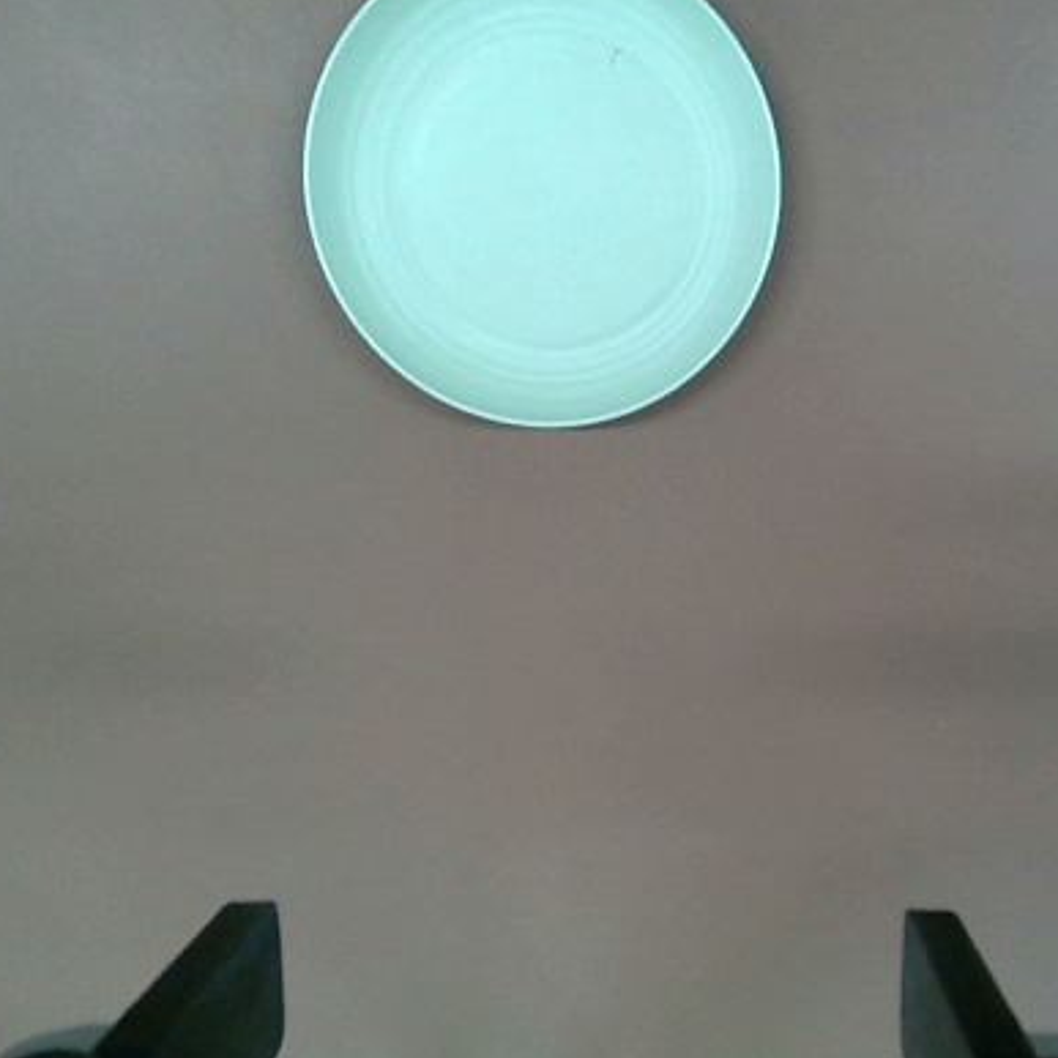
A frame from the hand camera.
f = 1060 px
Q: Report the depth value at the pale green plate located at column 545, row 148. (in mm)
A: Roughly 514 millimeters
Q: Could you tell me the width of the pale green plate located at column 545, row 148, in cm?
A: Roughly 23 centimeters
